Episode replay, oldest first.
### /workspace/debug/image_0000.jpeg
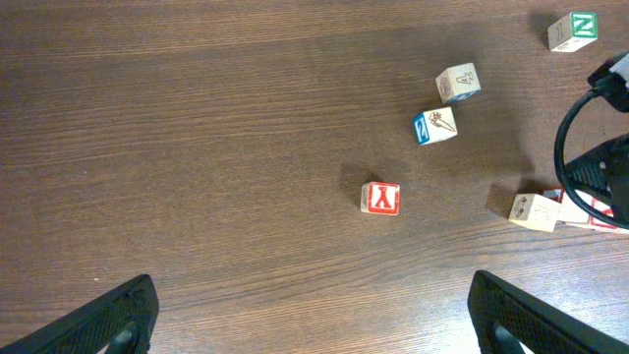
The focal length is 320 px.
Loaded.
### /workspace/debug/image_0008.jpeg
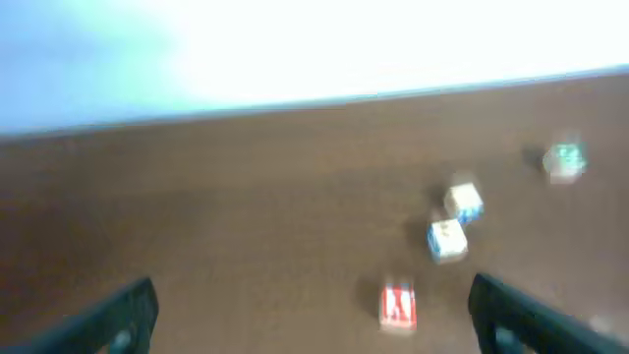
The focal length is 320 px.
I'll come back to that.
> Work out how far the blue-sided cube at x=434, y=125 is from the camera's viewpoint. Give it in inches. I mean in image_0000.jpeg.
12.7
